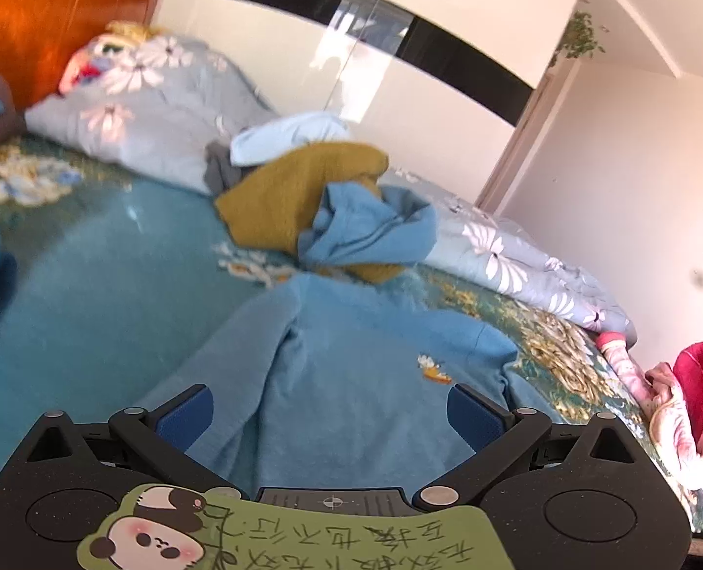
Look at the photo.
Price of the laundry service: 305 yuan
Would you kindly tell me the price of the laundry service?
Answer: 305 yuan
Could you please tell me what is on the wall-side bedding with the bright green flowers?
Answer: The flowers on the bedding are white and pink, not bright green.
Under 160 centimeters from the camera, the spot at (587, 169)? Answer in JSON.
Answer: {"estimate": false}
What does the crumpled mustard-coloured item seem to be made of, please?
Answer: Soft fabric.
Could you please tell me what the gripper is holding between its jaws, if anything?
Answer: Nothing; the jaws are open.
